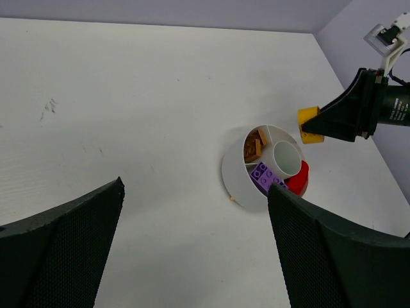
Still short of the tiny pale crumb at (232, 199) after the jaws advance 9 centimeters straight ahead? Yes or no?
yes
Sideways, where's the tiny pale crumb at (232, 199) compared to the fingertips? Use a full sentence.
Measured sideways from the fingers, the position of the tiny pale crumb at (232, 199) is 2.2 inches right.
